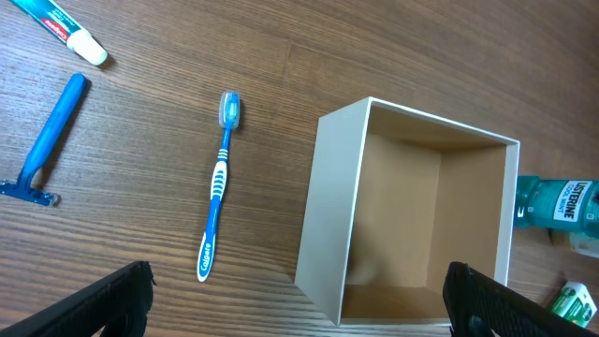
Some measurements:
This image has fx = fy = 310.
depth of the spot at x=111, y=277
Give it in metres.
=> 0.079
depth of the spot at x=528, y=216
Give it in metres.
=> 0.404
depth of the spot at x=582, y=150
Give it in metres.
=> 0.511
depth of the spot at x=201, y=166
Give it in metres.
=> 0.298
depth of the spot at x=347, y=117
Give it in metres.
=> 0.274
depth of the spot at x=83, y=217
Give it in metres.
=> 0.263
